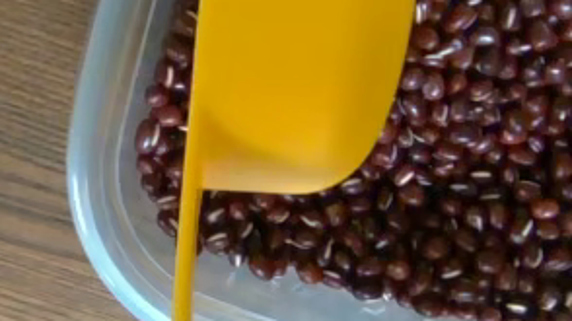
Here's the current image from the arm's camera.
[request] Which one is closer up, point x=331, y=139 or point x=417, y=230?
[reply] Point x=331, y=139
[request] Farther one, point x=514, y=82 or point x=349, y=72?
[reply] Point x=514, y=82
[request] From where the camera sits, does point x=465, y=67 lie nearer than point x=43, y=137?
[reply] Yes
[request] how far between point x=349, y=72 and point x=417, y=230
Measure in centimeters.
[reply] 9.4 cm
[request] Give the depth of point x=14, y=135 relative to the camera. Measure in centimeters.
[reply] 19.5 cm
